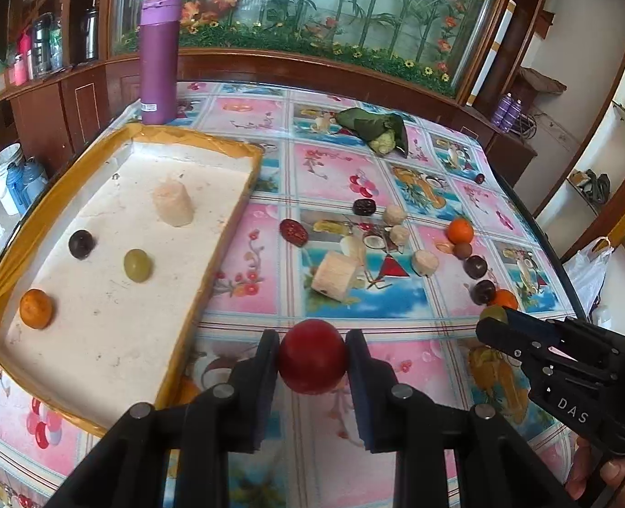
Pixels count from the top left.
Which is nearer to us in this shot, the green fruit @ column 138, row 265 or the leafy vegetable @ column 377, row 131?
It's the green fruit.

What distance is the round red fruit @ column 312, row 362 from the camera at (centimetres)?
The depth is 10 centimetres.

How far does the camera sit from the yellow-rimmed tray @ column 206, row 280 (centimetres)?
The yellow-rimmed tray @ column 206, row 280 sits about 18 centimetres away.

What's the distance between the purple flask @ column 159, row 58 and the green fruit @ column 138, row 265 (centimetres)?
I'd say 33 centimetres.

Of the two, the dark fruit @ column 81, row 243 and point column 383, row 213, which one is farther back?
It would be point column 383, row 213.

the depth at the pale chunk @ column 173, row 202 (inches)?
Roughly 9 inches.

